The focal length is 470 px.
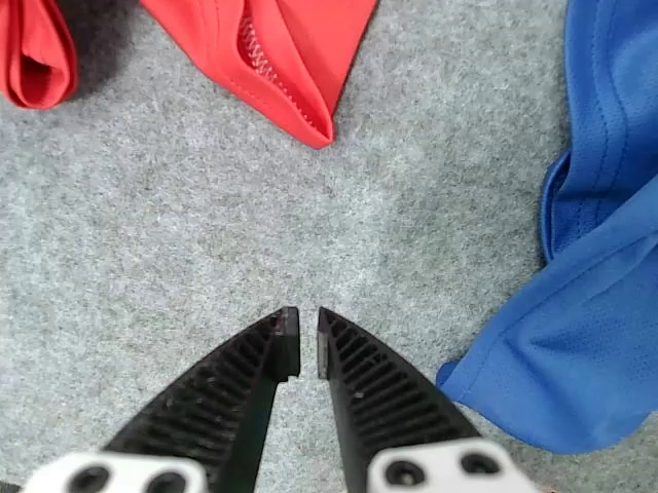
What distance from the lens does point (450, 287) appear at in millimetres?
184

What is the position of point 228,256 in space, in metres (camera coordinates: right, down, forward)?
(-0.036, 0.006, 0.188)

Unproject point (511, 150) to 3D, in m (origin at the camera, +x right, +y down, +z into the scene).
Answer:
(0.070, -0.033, 0.169)

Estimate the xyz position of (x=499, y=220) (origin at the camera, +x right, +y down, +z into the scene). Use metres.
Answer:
(0.068, -0.008, 0.175)

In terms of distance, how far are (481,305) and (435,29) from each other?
0.340 feet

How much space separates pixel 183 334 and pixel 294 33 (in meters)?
0.126

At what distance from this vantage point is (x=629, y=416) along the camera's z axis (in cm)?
16.8

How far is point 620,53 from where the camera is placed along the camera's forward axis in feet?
0.501

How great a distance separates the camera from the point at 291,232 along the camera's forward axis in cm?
18.3

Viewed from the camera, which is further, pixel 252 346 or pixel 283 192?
pixel 283 192

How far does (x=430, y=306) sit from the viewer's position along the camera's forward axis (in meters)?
0.187

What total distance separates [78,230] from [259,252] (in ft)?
0.243

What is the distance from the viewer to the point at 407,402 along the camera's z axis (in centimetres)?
9.4

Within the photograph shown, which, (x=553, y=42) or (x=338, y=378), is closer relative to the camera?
(x=338, y=378)

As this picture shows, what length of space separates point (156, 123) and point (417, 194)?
10.2 centimetres

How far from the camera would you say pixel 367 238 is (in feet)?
0.595

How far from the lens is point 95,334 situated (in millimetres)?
202

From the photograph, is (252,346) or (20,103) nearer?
(252,346)

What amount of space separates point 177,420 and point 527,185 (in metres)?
0.143

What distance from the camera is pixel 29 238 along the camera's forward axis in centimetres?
19.2

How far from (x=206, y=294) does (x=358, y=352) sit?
10.0cm
